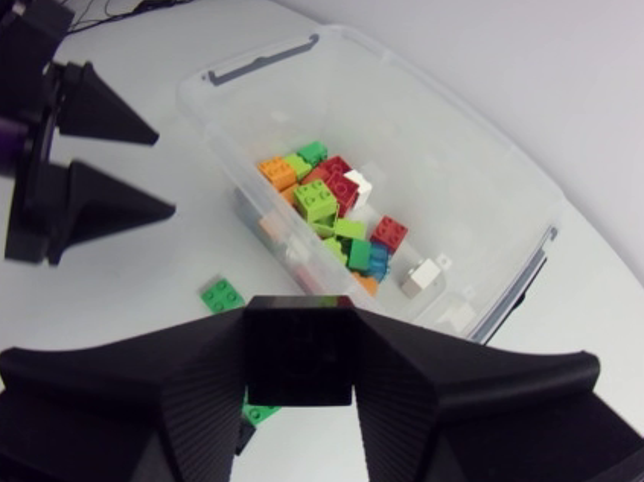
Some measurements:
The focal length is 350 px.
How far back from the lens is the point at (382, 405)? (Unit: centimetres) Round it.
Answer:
The camera is 7 centimetres from the point at (382, 405).
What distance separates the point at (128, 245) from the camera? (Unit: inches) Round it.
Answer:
It's roughly 14 inches from the lens.
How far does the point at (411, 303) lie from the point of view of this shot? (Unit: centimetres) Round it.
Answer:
I'd say 36 centimetres.
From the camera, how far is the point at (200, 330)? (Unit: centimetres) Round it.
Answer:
I'd say 7 centimetres.
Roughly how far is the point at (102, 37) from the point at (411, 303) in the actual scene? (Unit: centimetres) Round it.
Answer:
Looks like 82 centimetres.
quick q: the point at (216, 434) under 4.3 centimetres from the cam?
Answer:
No.
